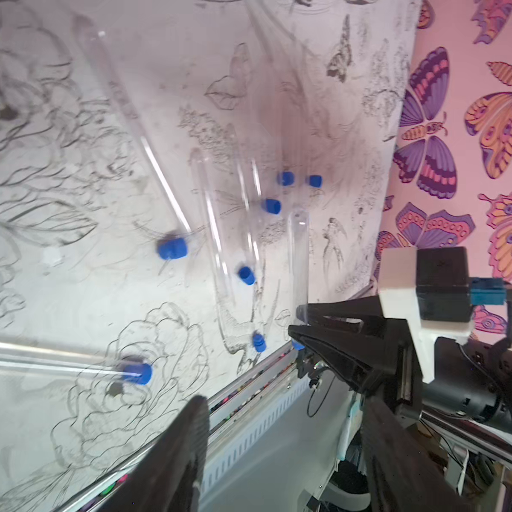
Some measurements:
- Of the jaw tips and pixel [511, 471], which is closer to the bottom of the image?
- pixel [511, 471]
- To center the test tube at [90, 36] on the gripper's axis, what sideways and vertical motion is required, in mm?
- left: 117 millimetres, up: 117 millimetres
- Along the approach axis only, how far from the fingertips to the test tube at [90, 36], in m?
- 0.142 metres
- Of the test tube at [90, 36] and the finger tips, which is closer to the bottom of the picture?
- the finger tips
